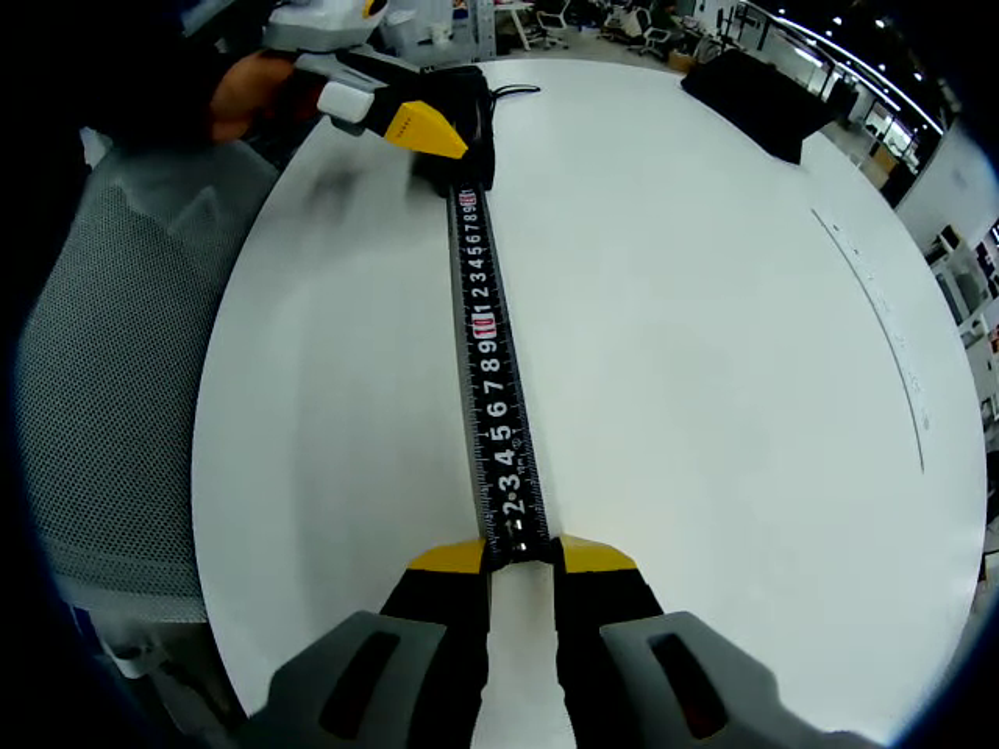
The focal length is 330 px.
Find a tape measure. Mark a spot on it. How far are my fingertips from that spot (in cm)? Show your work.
Where the fingertips would meet: pixel (521, 533), depth ≈ 12.5 cm
Tape measure: pixel (508, 487), depth ≈ 11.9 cm
Ahead = object depth - fingertip depth = 11.9 - 12.5 = -0.6 cm
Right of the fingertips ≈ -0.5 cm
Down from the fingertips ≈ -2.2 cm
Straight-line distance = √(ahead² + right² + down²) = √((-0.6)² + (-0.5)² + (-2.2)²) = 2.3 cm
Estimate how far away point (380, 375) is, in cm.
15.4
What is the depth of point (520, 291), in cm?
16.8
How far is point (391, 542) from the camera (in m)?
0.126
